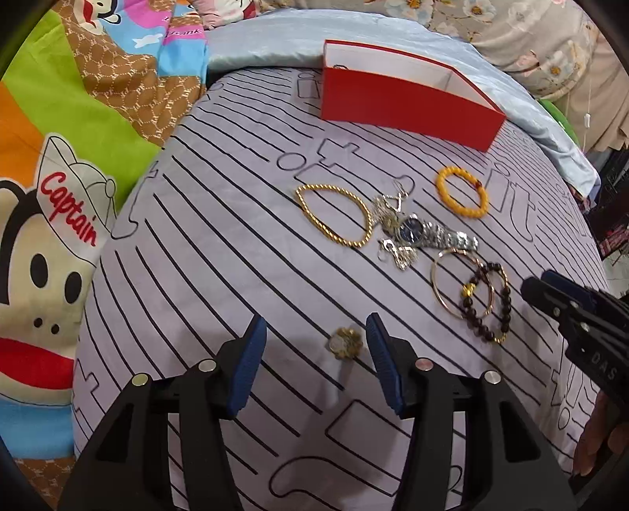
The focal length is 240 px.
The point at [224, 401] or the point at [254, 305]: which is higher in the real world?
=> Of the point at [224, 401] and the point at [254, 305], the point at [224, 401] is higher.
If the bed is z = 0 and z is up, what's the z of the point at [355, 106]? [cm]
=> The point at [355, 106] is 2.0 cm above the bed.
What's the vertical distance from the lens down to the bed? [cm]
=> The camera is 14.2 cm above the bed.
